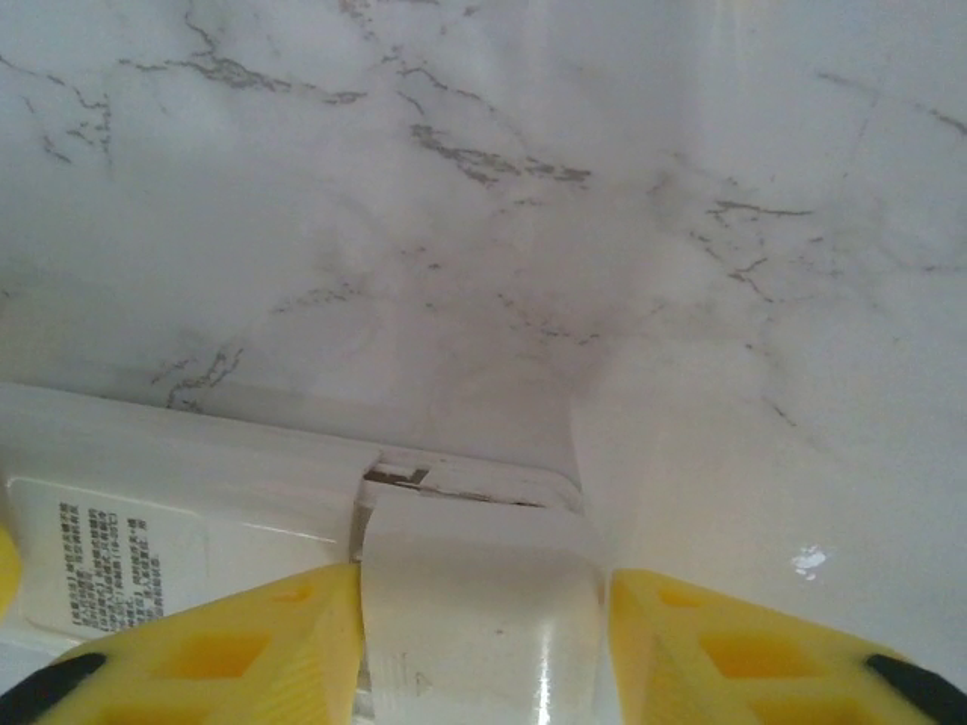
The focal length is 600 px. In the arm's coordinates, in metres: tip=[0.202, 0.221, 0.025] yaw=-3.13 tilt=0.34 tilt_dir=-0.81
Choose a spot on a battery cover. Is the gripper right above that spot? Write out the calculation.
Battery cover: pixel (476, 552)
Where the gripper would land: (487, 596)
Offset right in the picture ≈ 0.000 m
Offset up in the picture ≈ 0.010 m
Picture right, in the arm's axes = (cos(yaw), sin(yaw)) = (cos(-3.13), sin(-3.13)) = (-1.000, -0.012)
Picture up, in the arm's axes = (-sin(yaw), cos(yaw)) = (0.012, -1.000)
Move = offset right * picture right + offset up * picture up = 0.000 * (-1.000, -0.012) + 0.010 * (0.012, -1.000) = (0.000, -0.010) m
Goal = tip + move = (0.202, 0.221) + (0.000, -0.010) = (0.202, 0.211) m
Length of the move = sqrt(0.000^2 + (-0.010)^2) = 0.010 m
Lined up (within 0.02 m)? 0.010 < 0.02, so yes
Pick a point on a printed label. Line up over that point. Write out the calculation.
Printed label: pixel (106, 547)
Where the gripper would land: (487, 596)
Offset right in the picture ≈ -0.070 m
Offset up in the picture ≈ 0.001 m
Picture right, in the arm's axes = (cos(yaw), sin(yaw)) = (cos(-3.13), sin(-3.13)) = (-1.000, -0.012)
Picture up, in the arm's axes = (-sin(yaw), cos(yaw)) = (0.012, -1.000)
Move = offset right * picture right + offset up * picture up = -0.070 * (-1.000, -0.012) + 0.001 * (0.012, -1.000) = (0.070, 0.000) m
Goal = tip + move = (0.202, 0.221) + (0.070, 0.000) = (0.272, 0.221) m
Length of the move = sqrt(0.070^2 + 0.000^2) = 0.070 m
Lined up to begin with (within 0.02 m)? 0.070 >= 0.02, so no
